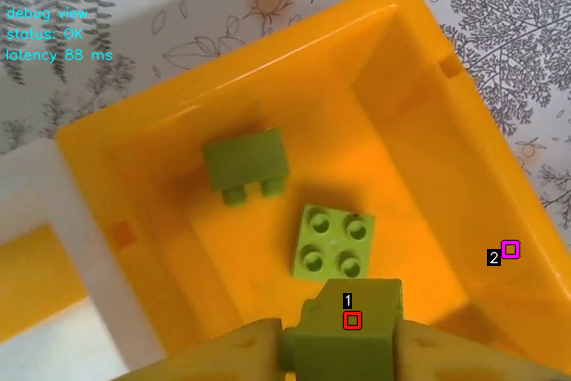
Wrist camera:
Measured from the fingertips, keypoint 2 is 8.6cm away.
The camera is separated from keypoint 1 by 8.3cm.
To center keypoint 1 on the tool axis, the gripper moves 0.3cm to the right and 1.2cm up.
